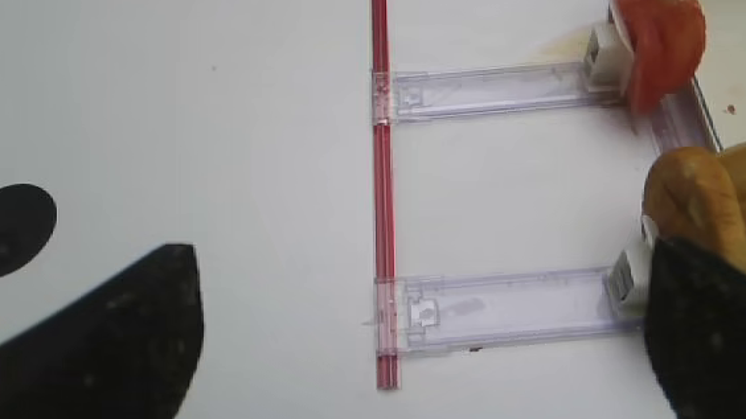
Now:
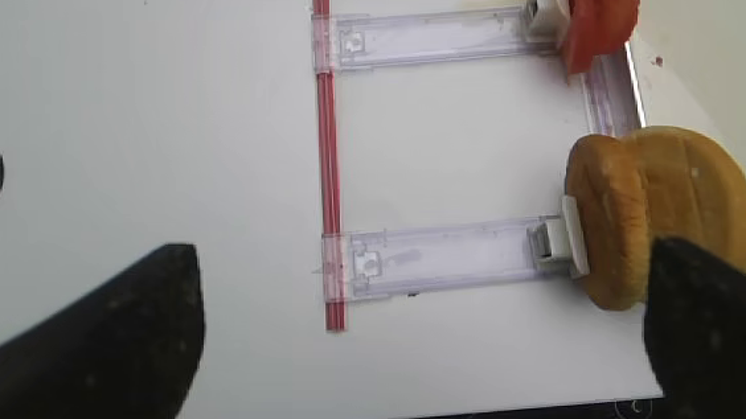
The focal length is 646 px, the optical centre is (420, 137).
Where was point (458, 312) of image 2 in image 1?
[527, 370]
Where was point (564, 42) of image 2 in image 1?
[628, 84]
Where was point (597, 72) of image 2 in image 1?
[665, 119]
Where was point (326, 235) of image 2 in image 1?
[378, 281]
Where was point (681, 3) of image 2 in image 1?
out of view
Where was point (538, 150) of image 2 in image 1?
[609, 196]
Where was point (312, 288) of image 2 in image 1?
[362, 342]
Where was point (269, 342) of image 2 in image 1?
[310, 400]
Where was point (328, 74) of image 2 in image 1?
[385, 125]
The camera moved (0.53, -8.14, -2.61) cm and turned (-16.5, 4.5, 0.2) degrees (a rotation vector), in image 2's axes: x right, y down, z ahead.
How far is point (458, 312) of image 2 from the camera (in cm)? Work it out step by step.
Same point in image 1: (527, 370)
Lens distortion: small
Without the rotation = (527, 370) rotated by (16.5, -4.5, -0.2) degrees = (471, 173)
Disparity in y = 173 - 312 = -139 px
Pixels from centre = 173 - 137 = 36 px
Depth = (focal length * move down - pixels from centre * move ahead) / disparity = (646 * (-8.14) - 36 * (-2.61)) / (-139) = (-5258.44 - (-93.96)) / (-139) = -5164.48 / (-139) = 37.2 cm
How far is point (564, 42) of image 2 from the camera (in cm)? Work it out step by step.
Same point in image 1: (628, 84)
Lens distortion: small
Without the rotation = (628, 84) rotated by (16.5, -4.5, -0.2) degrees = (584, -111)
Disparity in y = -111 - 42 = -153 px
Pixels from centre = -111 - 137 = -248 px
Depth = (focal length * move down - pixels from centre * move ahead) / disparity = (646 * (-8.14) - (-248) * (-2.61)) / (-153) = (-5258.44 - 647.28) / (-153) = -5905.72 / (-153) = 38.6 cm
